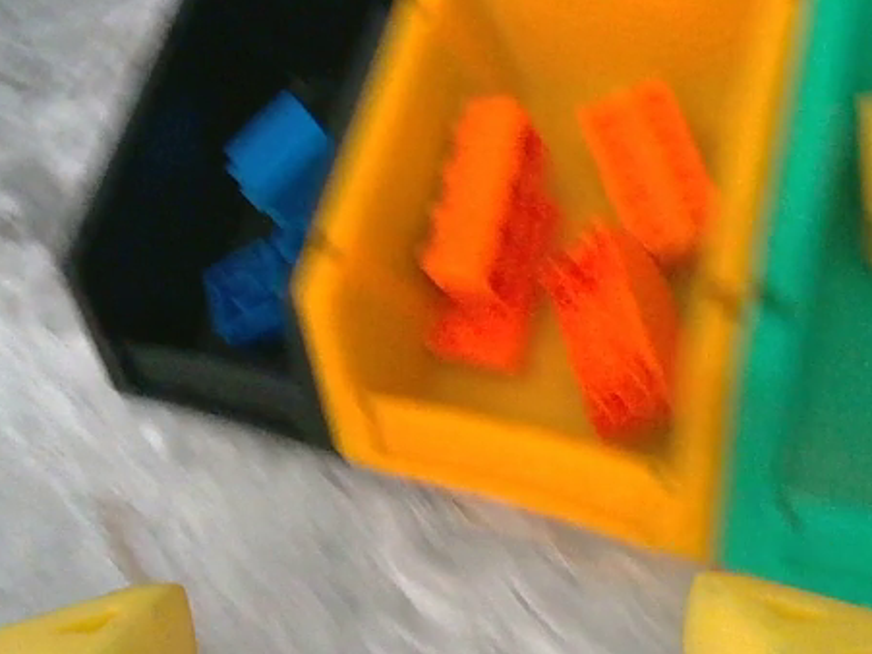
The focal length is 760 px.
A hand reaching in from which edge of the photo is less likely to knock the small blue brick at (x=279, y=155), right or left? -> Right.
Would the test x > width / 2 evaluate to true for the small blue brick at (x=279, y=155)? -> No.
